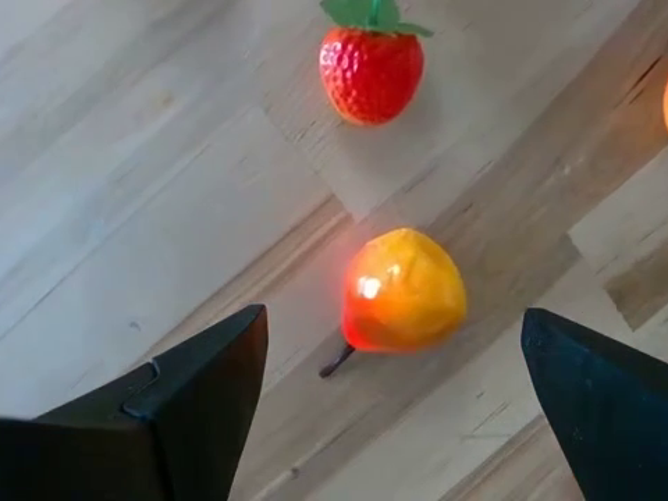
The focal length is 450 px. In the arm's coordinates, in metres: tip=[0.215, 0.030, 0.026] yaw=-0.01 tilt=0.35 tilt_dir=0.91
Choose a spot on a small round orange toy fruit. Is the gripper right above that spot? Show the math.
Small round orange toy fruit: pixel (402, 284)
Spot straight below the gripper: (393, 332)
Error right in the image ≈ 0.001 m
Error up in the image ≈ 0.012 m
Image right, in the arm's axes = (cos(yaw), sin(yaw)) = (cos(-0.01), sin(-0.01)) = (1.000, -0.010)
Image up, in the arm's axes = (-sin(yaw), cos(yaw)) = (0.010, 1.000)
Move = error right × image right + error up × image up = 0.001 × (1.000, -0.010) + 0.012 × (0.010, 1.000) = (0.001, 0.012) m
Goal = tip + move = (0.215, 0.030) + (0.001, 0.012) = (0.216, 0.042) m
Distance to move = √(0.001² + 0.012²) = 0.012 m
Lined up (within 0.02 m)? 0.012 < 0.02, so yes
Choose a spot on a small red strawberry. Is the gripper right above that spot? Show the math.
Small red strawberry: pixel (372, 53)
Spot straight below the gripper: (393, 332)
Error right in the image ≈ -0.005 m
Error up in the image ≈ 0.066 m
Image right, in the arm's axes = (cos(yaw), sin(yaw)) = (cos(-0.01), sin(-0.01)) = (1.000, -0.010)
Image up, in the arm's axes = (-sin(yaw), cos(yaw)) = (0.010, 1.000)
Move = error right × image right + error up × image up = -0.005 × (1.000, -0.010) + 0.066 × (0.010, 1.000) = (-0.004, 0.066) m
Goal = tip + move = (0.215, 0.030) + (-0.004, 0.066) = (0.211, 0.096) m
Distance to move = √((-0.004)² + 0.066²) = 0.066 m
Lined up (within 0.02 m)? 0.066 ≥ 0.02, so no
